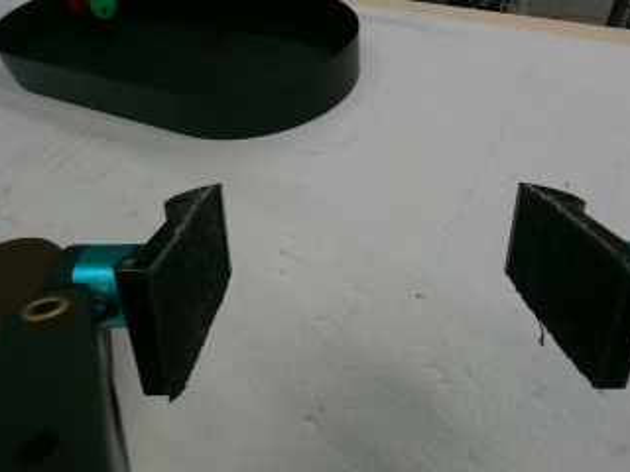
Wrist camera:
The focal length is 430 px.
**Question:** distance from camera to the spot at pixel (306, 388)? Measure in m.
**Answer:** 0.151 m

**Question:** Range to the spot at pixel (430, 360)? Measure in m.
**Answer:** 0.152 m

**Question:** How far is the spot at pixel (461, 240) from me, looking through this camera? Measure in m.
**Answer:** 0.187 m

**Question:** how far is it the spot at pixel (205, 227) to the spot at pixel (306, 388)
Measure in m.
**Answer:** 0.081 m

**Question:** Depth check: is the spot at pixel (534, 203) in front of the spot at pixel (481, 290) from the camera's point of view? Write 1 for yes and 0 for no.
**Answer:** 1

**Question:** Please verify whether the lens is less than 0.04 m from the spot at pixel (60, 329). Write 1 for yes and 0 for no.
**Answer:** 0

